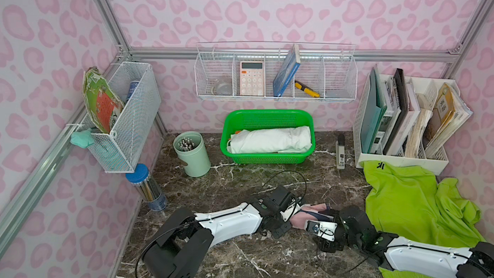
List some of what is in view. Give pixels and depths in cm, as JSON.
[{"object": "white rolled cloth", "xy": [293, 139], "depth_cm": 102.5}, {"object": "blue book", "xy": [290, 67], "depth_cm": 88.2}, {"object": "white file organizer rack", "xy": [399, 120], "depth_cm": 91.4}, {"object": "brown paper envelopes", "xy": [450, 113], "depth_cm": 92.9}, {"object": "black remote control", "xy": [340, 162], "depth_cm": 107.9}, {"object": "yellow utility knife", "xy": [308, 90], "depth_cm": 99.3}]
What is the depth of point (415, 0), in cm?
86.0
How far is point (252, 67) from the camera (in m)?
0.96
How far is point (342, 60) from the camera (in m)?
0.97
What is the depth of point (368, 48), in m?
0.98
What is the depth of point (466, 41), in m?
0.92
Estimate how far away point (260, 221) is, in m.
0.64
